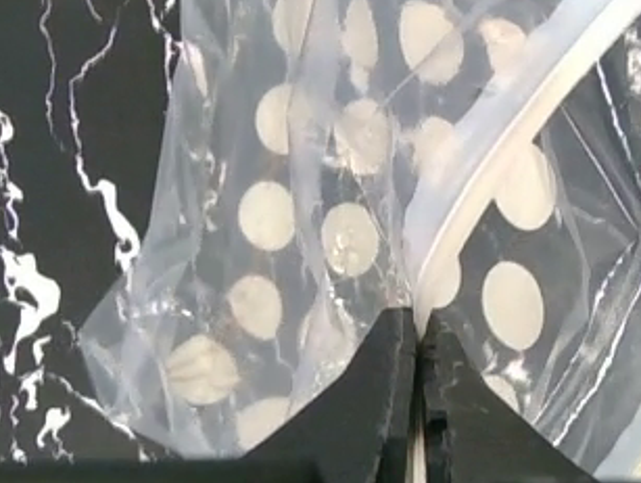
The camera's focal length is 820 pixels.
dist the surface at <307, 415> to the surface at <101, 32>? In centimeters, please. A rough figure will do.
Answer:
32cm
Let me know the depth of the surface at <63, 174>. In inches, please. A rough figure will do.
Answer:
15in
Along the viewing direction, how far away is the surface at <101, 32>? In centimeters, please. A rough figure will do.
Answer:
38cm
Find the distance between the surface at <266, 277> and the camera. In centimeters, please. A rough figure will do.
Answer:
36cm
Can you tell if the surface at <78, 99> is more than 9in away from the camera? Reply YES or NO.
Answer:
YES
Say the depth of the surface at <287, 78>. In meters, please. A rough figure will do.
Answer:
0.35m
